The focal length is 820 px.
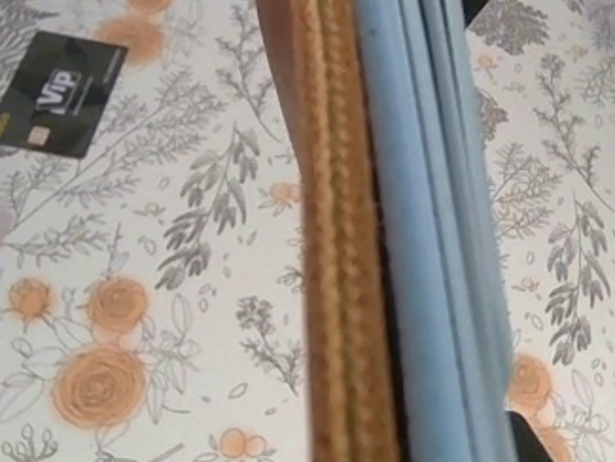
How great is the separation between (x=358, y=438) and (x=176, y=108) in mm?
427

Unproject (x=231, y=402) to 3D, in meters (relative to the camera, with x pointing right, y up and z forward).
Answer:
(-0.033, -0.078, 0.391)

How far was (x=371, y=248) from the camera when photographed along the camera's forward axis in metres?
0.074

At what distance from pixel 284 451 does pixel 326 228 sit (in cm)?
32.2

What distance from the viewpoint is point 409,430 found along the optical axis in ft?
0.225

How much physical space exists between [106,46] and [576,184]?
29.2 centimetres

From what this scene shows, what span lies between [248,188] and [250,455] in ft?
0.473

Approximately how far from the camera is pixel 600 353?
0.422m

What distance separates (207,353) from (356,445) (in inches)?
13.45

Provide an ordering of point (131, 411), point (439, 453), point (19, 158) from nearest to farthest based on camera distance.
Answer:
point (439, 453)
point (131, 411)
point (19, 158)

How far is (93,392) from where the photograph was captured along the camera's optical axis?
0.388 metres

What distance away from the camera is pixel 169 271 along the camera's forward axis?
0.424 meters

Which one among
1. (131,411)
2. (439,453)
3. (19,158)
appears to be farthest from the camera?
(19,158)

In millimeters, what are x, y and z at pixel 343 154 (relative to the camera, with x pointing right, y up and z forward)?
(4, 7, 77)

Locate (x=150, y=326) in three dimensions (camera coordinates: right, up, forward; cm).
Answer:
(-7.2, -4.4, 40.7)

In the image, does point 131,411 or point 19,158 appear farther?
point 19,158

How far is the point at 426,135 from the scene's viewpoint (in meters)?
0.081

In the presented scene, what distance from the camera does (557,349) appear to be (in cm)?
42.0

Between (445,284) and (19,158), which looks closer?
(445,284)

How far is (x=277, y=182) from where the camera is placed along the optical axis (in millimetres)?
458

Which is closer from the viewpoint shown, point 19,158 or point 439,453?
point 439,453

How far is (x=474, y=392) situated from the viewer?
0.236ft
